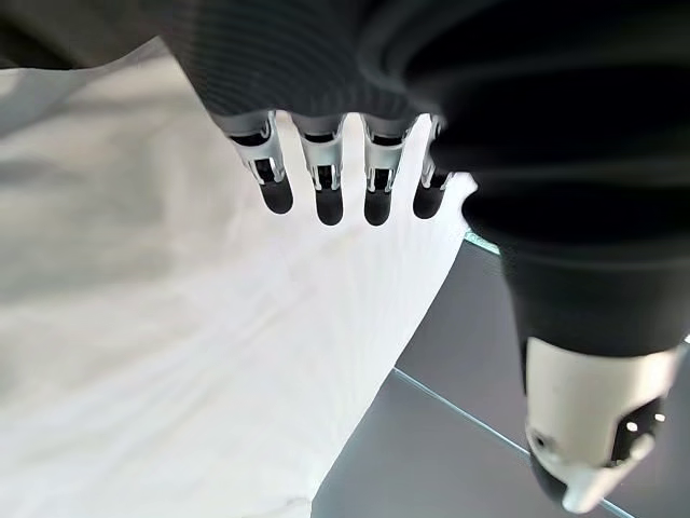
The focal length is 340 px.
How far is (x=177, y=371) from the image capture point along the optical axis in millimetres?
248

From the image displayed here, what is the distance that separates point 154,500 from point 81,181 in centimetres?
27.2

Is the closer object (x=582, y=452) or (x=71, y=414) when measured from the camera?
(x=582, y=452)

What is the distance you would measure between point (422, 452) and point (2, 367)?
1.150 metres

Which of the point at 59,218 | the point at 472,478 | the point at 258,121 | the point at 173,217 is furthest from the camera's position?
the point at 472,478

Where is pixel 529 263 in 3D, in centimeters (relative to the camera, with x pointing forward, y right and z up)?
(6.2, 3.3, 0.3)

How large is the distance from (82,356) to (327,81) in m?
0.207

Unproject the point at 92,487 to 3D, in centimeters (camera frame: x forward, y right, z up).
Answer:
(23.0, -17.8, -14.3)

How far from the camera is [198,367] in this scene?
0.869 ft

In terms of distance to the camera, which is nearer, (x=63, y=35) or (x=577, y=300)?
(x=577, y=300)

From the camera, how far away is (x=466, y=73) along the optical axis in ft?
0.166

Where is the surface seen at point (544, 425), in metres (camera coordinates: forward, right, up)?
(0.079, 0.045, -0.035)

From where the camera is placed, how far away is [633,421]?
68mm

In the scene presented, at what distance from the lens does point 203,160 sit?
0.197 meters

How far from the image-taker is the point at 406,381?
123.8 centimetres

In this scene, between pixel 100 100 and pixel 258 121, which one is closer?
pixel 258 121

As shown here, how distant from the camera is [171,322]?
224 mm

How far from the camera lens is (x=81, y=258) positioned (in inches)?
6.68

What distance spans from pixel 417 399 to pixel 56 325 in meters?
1.172

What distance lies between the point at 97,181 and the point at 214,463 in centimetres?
29.7

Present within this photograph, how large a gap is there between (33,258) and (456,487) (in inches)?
48.11

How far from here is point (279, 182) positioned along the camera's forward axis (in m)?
0.152

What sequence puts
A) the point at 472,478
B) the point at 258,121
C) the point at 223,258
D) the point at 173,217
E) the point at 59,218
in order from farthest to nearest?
1. the point at 472,478
2. the point at 223,258
3. the point at 173,217
4. the point at 59,218
5. the point at 258,121
